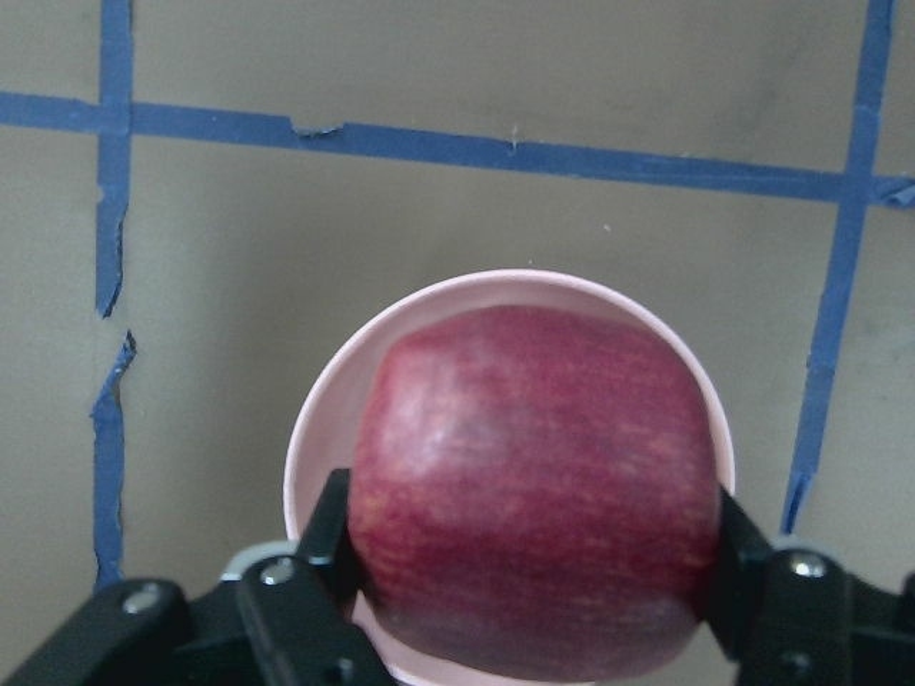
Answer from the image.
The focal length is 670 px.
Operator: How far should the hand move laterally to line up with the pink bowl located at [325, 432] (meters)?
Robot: 0.050 meters to the left
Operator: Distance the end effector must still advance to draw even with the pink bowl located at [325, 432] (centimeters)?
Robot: 1.8 centimeters
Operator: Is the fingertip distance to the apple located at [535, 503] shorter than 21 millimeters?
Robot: no
